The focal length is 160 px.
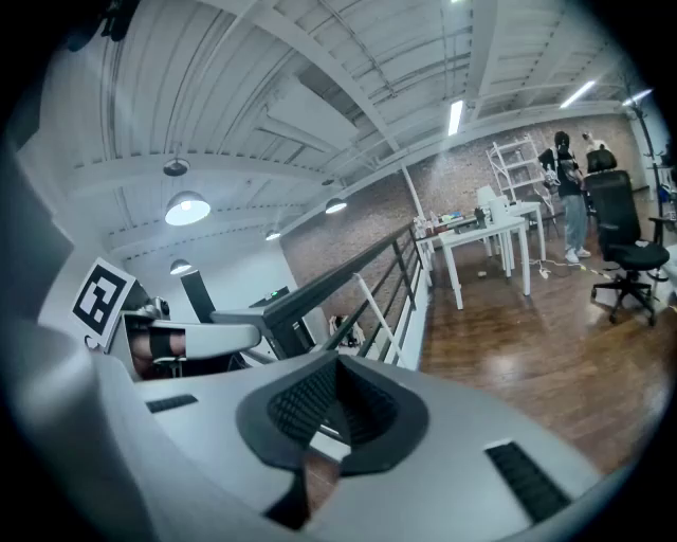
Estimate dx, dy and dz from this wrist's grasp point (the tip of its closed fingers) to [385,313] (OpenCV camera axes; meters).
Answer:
(0.296, 0.229, 0.838)

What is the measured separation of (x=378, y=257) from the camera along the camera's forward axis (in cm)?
466.5

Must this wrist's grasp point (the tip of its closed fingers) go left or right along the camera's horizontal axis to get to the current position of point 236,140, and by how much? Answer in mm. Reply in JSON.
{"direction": "left", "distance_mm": 1404}

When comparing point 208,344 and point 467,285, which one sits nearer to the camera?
point 208,344

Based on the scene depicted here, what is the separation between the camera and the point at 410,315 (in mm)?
1422

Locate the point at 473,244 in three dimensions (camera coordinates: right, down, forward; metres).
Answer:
(3.095, -0.560, 3.009)

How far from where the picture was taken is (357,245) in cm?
488.0

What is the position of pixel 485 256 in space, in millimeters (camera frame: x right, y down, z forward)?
(2530, -201, 2186)

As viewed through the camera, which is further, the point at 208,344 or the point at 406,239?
the point at 406,239

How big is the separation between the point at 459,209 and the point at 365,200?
2548mm

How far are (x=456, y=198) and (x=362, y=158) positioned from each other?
2.513 meters

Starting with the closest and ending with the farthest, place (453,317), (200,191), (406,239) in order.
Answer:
(453,317) < (200,191) < (406,239)

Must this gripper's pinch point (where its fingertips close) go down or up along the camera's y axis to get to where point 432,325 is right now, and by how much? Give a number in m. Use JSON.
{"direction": "down", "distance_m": 0.521}

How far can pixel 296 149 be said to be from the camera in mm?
2447

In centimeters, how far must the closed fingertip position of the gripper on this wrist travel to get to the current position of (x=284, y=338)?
35.8

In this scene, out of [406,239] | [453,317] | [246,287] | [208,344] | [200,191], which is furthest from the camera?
[246,287]

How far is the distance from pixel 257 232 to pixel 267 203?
192.0 cm

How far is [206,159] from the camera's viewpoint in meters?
1.528

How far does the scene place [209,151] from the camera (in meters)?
1.540

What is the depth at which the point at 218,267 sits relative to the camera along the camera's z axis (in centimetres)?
436.2

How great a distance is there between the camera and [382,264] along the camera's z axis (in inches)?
183.20

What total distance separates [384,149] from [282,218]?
13.530ft

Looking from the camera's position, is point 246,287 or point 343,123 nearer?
point 343,123

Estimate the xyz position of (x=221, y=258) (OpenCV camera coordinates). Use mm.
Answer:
(-3795, -308, 4483)

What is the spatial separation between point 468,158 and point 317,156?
142.61 inches

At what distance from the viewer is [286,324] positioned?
41.7cm

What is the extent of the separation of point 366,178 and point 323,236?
92.41 inches
